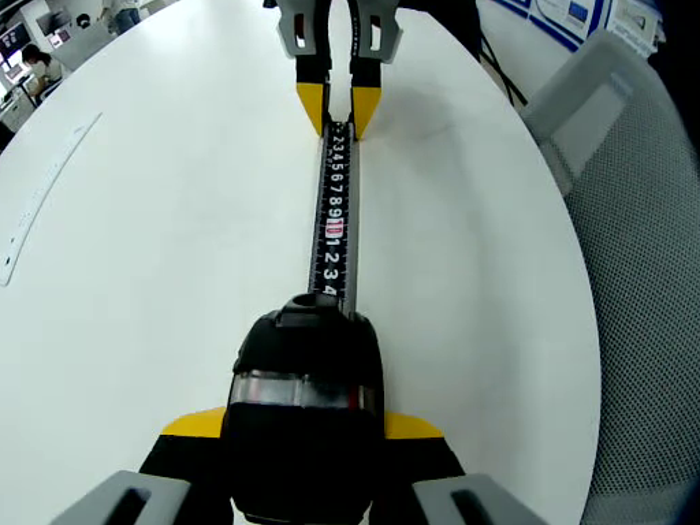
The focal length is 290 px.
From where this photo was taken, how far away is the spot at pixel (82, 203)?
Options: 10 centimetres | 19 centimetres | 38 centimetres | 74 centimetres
19 centimetres
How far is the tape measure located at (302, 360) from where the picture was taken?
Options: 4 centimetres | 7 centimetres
7 centimetres
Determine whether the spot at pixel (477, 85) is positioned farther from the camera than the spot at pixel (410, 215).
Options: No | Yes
Yes
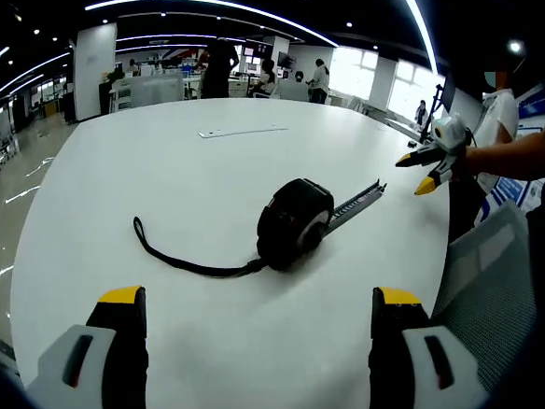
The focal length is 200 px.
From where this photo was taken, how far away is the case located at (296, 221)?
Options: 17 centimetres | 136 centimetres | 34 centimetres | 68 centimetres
17 centimetres
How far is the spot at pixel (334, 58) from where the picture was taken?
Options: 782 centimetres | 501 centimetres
501 centimetres
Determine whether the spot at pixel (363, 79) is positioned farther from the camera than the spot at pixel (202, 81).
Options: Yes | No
Yes
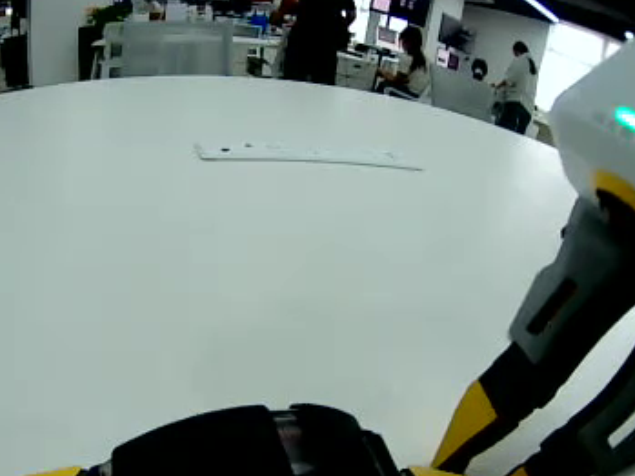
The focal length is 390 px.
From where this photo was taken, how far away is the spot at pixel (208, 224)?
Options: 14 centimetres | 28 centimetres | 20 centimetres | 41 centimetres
28 centimetres
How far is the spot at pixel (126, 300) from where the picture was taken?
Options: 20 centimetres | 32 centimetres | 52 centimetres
20 centimetres
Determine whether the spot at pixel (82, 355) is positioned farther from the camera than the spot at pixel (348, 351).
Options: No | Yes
No
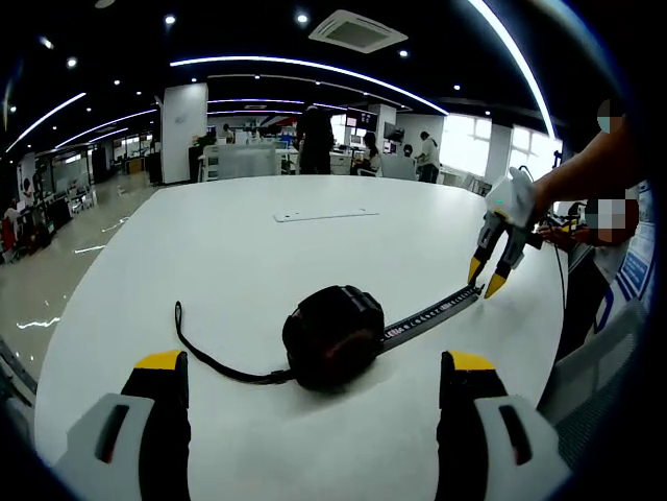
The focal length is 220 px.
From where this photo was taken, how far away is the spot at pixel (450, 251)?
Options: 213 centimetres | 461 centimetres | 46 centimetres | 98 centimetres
46 centimetres
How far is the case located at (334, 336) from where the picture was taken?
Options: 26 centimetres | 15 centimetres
15 centimetres
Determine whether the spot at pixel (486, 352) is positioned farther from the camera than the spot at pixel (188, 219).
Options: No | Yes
No
